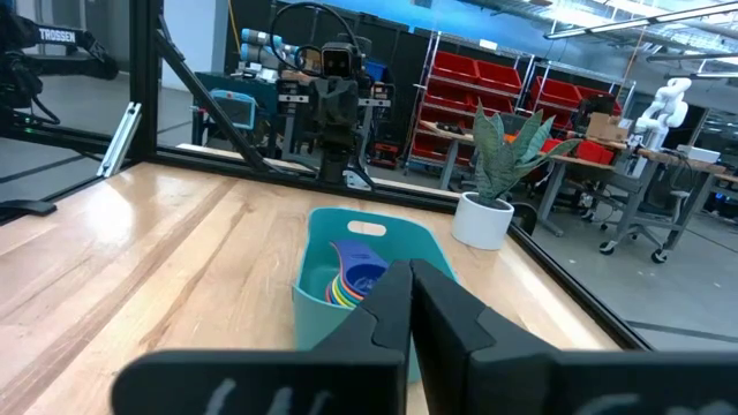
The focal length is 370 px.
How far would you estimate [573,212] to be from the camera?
4.427 metres

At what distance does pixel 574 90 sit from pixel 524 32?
103.7 cm

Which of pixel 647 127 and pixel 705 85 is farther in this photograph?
pixel 705 85

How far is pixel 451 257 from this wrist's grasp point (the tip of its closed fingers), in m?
0.480

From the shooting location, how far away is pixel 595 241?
3.618m

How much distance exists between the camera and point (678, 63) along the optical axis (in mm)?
4796

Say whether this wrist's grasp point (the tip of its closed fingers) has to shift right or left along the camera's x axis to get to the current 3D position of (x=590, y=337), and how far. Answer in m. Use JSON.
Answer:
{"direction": "right", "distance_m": 0.251}

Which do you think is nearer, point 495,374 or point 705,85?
point 495,374

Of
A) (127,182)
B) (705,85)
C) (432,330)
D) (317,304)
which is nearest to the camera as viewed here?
(432,330)

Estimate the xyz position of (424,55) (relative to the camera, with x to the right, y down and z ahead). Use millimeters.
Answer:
(629, -1782, 4320)

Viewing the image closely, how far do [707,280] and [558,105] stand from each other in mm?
2353

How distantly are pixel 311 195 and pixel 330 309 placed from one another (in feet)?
1.521

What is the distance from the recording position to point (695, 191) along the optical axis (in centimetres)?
333.5

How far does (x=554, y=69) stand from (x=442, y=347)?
5444 mm

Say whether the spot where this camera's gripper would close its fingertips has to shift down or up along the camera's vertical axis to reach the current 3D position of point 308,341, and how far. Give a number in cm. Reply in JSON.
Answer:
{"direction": "down", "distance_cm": 8.3}

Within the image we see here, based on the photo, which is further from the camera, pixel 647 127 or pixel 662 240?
pixel 662 240

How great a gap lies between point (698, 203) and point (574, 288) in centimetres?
388.8

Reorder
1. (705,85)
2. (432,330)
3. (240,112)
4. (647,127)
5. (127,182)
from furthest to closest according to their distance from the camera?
(705,85)
(647,127)
(240,112)
(127,182)
(432,330)

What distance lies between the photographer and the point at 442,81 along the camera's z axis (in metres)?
4.256

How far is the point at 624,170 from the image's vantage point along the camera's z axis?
3.373 metres

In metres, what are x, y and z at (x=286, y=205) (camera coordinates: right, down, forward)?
(-0.143, -0.006, 0.632)

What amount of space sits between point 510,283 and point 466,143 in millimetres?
3078

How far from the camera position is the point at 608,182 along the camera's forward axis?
3.450 m

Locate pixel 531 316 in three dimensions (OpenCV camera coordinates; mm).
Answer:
(197, 132, 456)

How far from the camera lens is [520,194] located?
4.093 meters

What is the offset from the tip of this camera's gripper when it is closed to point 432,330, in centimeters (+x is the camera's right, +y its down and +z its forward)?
(0.2, 0.7, -3.2)

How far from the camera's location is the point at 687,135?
10.597 ft
